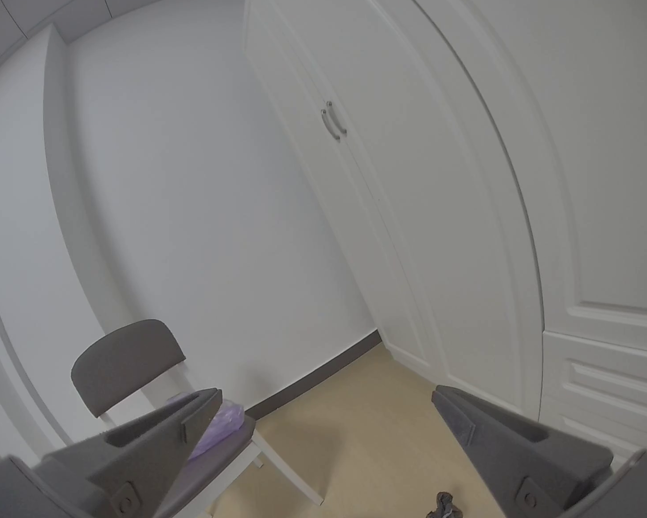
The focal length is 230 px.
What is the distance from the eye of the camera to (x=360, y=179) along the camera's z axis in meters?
0.670

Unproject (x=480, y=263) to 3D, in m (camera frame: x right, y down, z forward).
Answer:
(0.322, 0.004, 0.417)

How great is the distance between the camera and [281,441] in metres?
0.868

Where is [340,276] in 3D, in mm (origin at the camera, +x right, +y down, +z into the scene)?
(92, 98, 1263)

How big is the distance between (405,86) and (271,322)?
3.597 feet

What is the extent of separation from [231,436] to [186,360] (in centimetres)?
72.3

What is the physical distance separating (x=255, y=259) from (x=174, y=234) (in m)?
0.421

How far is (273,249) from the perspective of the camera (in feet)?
3.783

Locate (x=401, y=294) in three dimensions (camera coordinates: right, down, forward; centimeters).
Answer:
(26.9, 11.9, 76.2)

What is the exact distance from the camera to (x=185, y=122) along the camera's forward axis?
101.5 cm

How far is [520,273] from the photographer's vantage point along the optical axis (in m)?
0.337

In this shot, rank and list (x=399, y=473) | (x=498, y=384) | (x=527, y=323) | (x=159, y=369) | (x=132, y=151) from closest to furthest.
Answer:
(x=527, y=323)
(x=498, y=384)
(x=399, y=473)
(x=159, y=369)
(x=132, y=151)

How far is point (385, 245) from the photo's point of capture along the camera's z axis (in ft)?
2.356

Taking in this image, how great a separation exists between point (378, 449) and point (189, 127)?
1.690 metres

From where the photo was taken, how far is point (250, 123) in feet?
3.683

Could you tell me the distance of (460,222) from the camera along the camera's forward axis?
0.425 meters

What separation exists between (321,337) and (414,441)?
0.710 meters

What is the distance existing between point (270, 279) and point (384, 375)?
755 millimetres

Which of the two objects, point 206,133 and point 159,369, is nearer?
point 159,369

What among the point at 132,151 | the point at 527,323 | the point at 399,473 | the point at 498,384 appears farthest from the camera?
the point at 132,151

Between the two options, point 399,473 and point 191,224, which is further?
point 191,224

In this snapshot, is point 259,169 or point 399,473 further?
point 259,169

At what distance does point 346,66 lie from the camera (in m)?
0.469
